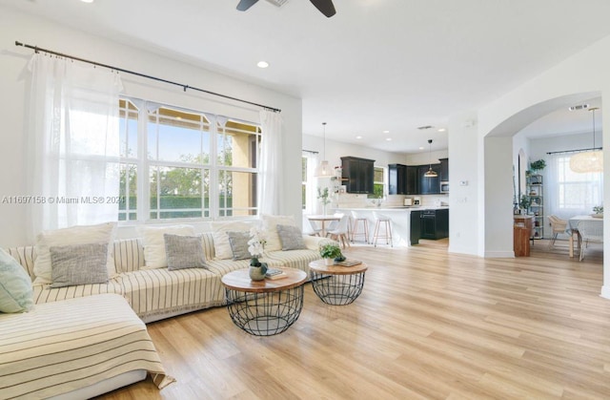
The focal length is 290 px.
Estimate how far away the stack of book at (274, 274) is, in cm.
276.7
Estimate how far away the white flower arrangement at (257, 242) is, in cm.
278.3
